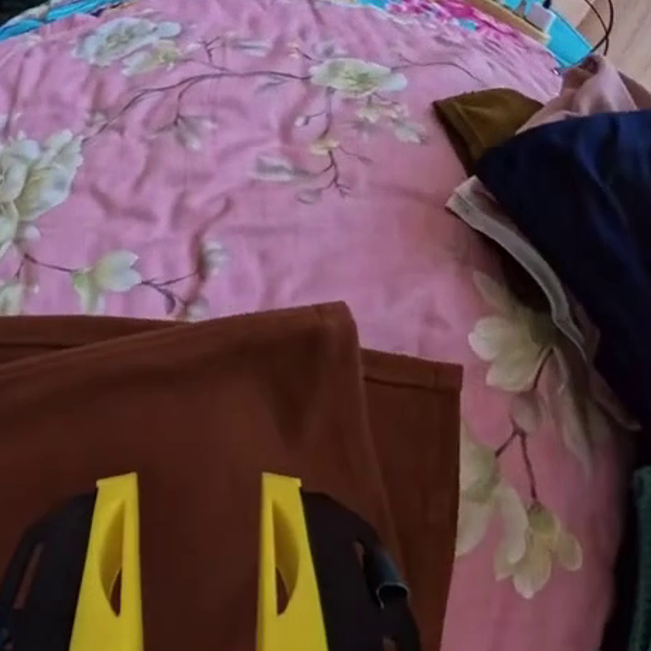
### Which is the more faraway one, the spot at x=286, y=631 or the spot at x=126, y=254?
the spot at x=126, y=254

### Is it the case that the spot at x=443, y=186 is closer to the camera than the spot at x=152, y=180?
no

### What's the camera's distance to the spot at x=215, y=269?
25.3 cm

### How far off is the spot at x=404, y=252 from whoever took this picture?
28.3 cm

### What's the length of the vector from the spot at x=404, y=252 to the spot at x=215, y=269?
12.6 cm

